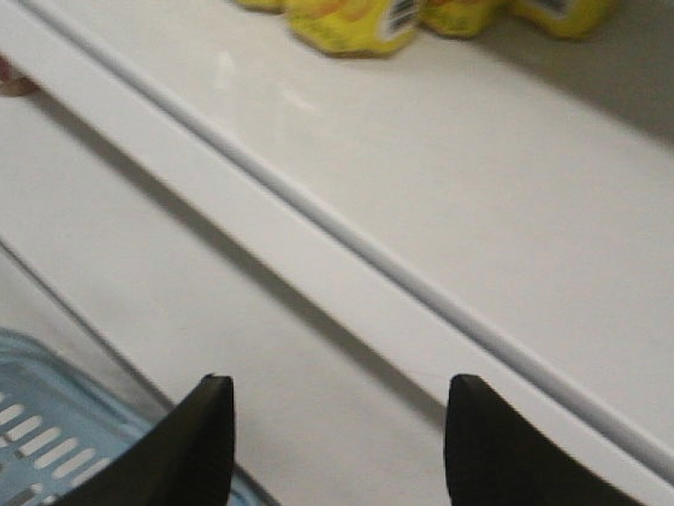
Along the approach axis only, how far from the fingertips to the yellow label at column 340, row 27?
0.215 m
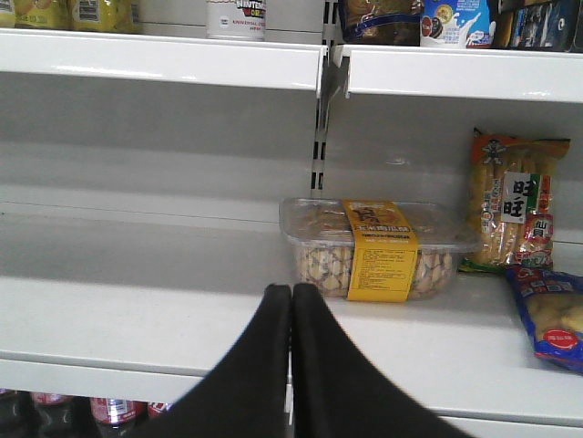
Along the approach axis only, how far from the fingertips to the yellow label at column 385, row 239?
0.360 m
